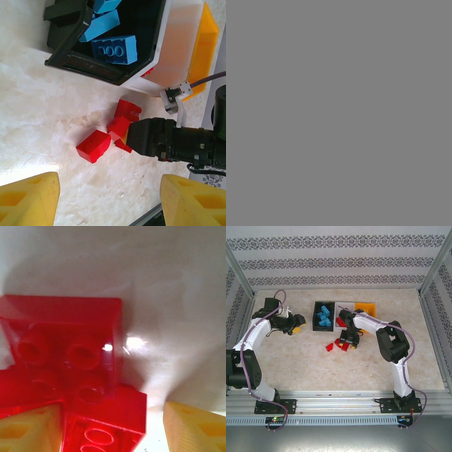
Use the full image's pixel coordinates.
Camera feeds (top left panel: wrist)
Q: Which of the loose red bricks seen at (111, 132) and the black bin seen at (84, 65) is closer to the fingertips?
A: The black bin.
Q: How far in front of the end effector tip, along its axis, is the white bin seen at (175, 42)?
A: Approximately 300 millimetres.
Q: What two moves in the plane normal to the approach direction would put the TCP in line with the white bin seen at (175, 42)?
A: Right 122 millimetres; up 42 millimetres.
